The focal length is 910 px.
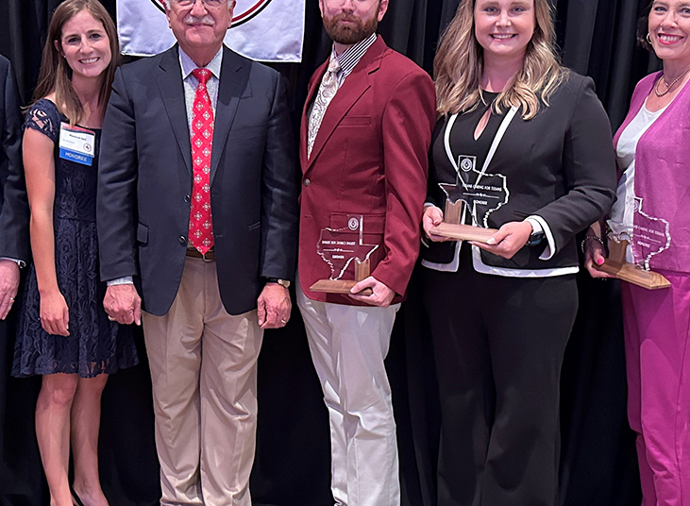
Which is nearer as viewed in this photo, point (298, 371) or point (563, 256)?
point (563, 256)

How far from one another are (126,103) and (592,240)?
1.51m

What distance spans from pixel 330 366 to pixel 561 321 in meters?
0.76

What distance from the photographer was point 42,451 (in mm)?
3032

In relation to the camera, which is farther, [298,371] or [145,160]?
[298,371]

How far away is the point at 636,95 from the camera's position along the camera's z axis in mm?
3024

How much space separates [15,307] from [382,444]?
1320mm

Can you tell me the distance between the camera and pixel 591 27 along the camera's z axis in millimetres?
3222

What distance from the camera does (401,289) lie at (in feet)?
9.05

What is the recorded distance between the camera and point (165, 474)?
10.1ft

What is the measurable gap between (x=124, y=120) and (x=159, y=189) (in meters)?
0.24

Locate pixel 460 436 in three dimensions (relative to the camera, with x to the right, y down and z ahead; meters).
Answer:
(0.36, 0.58, 2.91)

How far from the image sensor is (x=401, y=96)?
274 cm

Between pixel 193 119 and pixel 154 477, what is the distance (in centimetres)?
140

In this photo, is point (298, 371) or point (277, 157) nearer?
point (277, 157)

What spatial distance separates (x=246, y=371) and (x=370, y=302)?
1.74 feet

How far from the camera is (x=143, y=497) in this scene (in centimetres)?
338

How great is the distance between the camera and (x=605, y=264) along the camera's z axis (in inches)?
112

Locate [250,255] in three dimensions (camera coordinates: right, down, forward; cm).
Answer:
(-30, 1, 287)

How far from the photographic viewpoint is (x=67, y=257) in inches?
114

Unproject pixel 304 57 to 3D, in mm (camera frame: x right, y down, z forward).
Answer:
(-152, -711, 3329)
